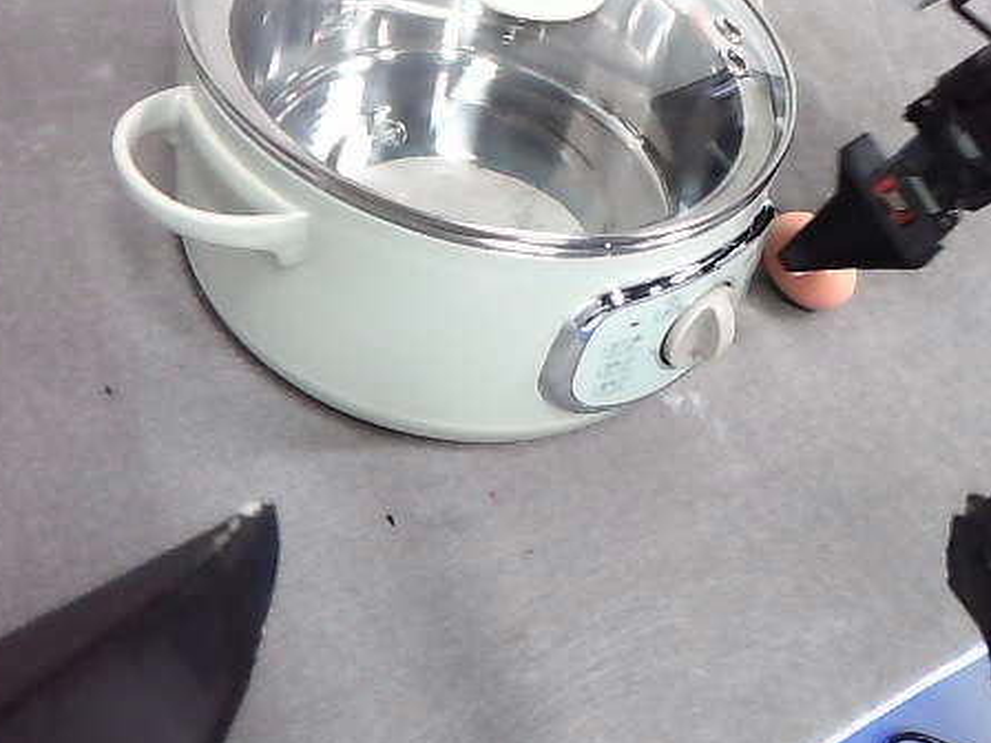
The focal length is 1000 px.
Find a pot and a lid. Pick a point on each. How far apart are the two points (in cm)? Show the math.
Pot: pixel (478, 118), depth ≈ 51.2 cm
Lid: pixel (616, 129), depth ≈ 50.7 cm
Difference in the image plane ≈ 7.0 cm
Depth difference = 51.2 − 50.7 = 0.5 cm
Straight-line distance = √(difference in the image plane² + depth difference²) = √(7.0² + 0.5²) = 7.0 cm
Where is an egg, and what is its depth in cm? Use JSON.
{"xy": [817, 290], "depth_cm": 52.8}
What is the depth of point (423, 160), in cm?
51.9
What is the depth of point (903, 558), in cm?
46.1
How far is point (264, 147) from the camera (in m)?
0.33
